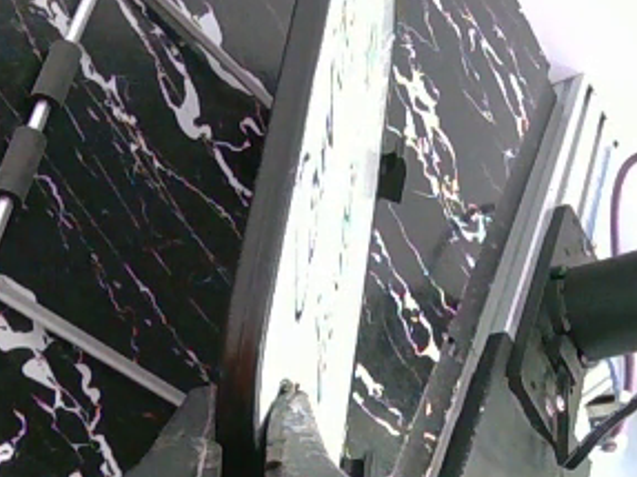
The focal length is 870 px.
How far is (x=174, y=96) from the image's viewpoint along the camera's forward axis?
1.106 feet

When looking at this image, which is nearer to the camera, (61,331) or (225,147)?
(61,331)

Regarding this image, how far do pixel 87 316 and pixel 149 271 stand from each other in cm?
3.4

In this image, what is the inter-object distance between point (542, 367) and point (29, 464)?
0.357m

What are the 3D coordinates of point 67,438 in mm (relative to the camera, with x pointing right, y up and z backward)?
(-75, -60, -250)

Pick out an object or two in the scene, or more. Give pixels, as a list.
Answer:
- bent wire bracket [43,116]

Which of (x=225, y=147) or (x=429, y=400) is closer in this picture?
(x=225, y=147)

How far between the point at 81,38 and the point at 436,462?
10.15 inches

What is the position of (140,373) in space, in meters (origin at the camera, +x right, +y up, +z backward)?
(-0.059, -0.045, -0.280)

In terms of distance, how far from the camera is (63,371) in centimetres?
25.6

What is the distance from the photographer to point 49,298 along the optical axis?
260 mm

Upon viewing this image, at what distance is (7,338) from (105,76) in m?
0.109

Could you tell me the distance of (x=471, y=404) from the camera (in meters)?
0.460

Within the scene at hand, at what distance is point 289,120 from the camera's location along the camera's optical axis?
5.31 inches

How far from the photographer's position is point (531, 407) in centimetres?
50.1

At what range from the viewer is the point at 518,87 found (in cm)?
66.9

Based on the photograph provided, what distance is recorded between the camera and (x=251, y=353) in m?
0.113

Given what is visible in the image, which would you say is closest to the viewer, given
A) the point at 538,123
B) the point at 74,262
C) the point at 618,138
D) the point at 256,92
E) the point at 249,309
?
the point at 249,309
